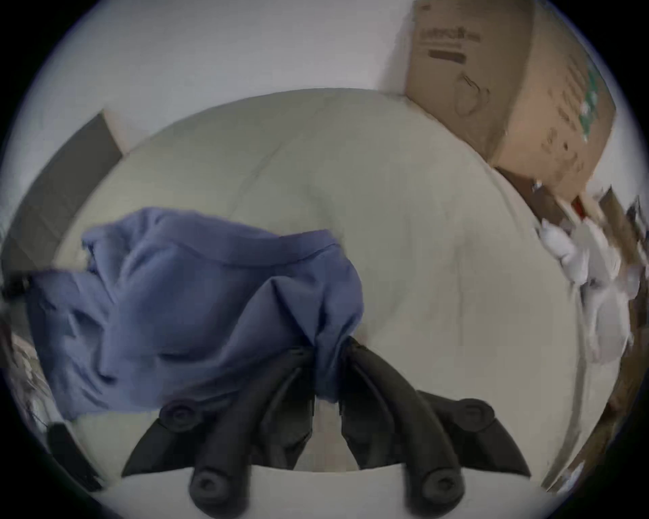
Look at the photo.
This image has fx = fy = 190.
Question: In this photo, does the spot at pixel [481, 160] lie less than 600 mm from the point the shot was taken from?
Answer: Yes

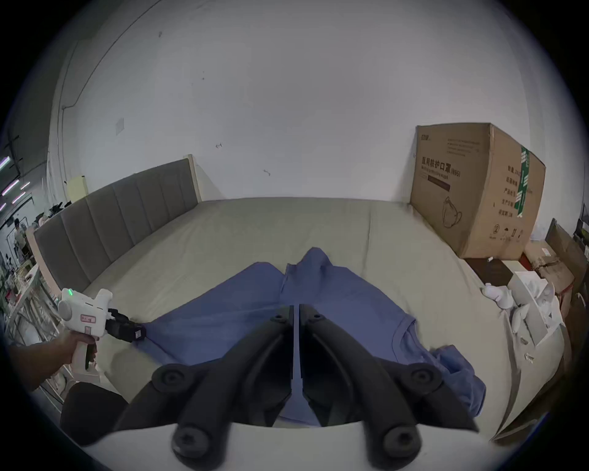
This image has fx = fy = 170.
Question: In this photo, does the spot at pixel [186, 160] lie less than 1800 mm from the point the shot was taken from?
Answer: Yes

